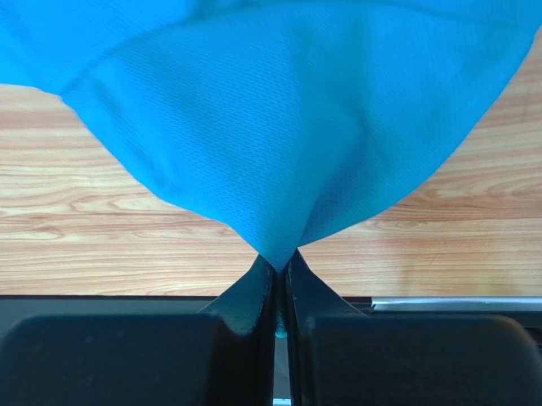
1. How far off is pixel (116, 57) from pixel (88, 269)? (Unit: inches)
That's roughly 5.7 inches.
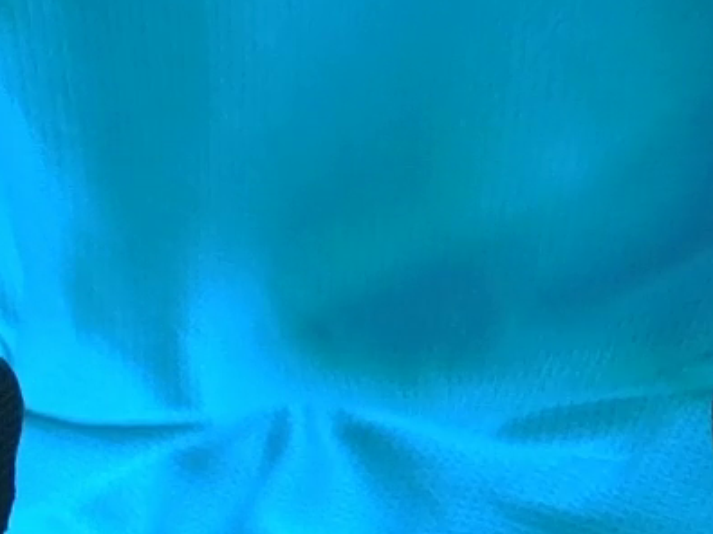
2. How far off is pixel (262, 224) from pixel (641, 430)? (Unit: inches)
That's roughly 2.4 inches.
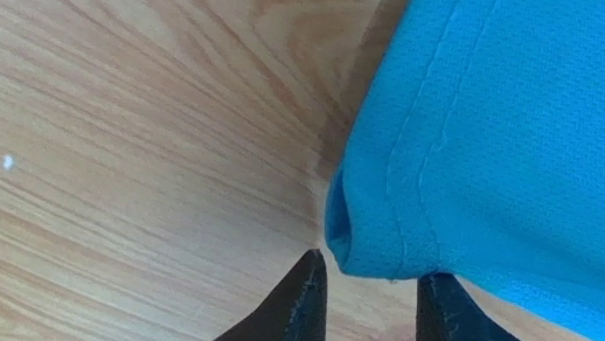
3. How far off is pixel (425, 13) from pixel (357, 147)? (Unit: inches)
That's roughly 1.1 inches.
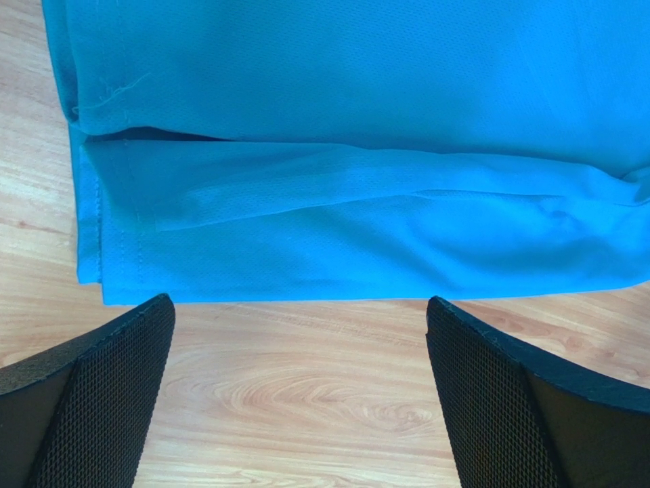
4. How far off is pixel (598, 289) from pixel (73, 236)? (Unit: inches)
That's roughly 13.0 inches.
